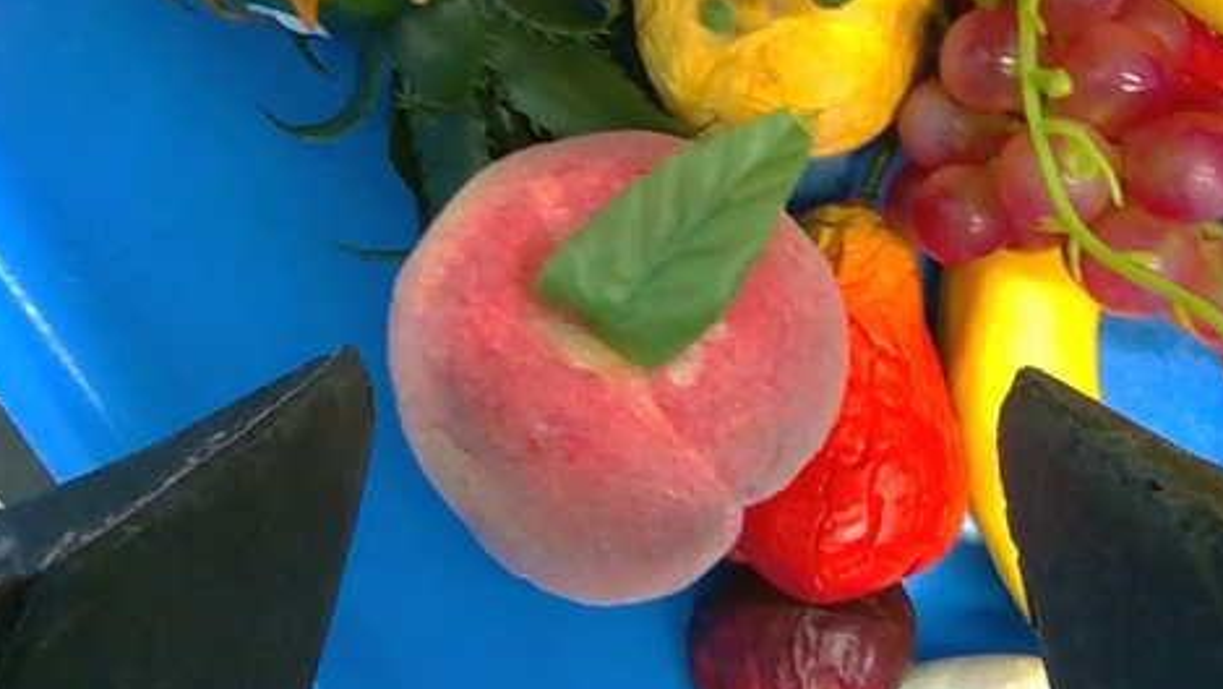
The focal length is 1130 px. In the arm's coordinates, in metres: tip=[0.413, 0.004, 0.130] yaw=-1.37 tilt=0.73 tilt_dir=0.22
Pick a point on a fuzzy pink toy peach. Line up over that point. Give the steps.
Fuzzy pink toy peach: pixel (601, 426)
Spot straight below the gripper: (681, 383)
Error right in the image ≈ -0.010 m
Error up in the image ≈ -0.005 m
Image right, in the arm's axes = (cos(yaw), sin(yaw)) = (cos(-1.37), sin(-1.37)) = (0.199, -0.980)
Image up, in the arm's axes = (-sin(yaw), cos(yaw)) = (0.980, 0.199)
Move = error right * image right + error up * image up = -0.010 * (0.199, -0.980) + (-0.005) * (0.980, 0.199) = (-0.007, 0.009) m
Goal = tip + move = (0.413, 0.004) + (-0.007, 0.009) = (0.406, 0.013) m
Distance to move = sqrt((-0.007)^2 + 0.009^2) = 0.011 m
Lined up before moving (within 0.02 m)? 0.011 < 0.02, so yes
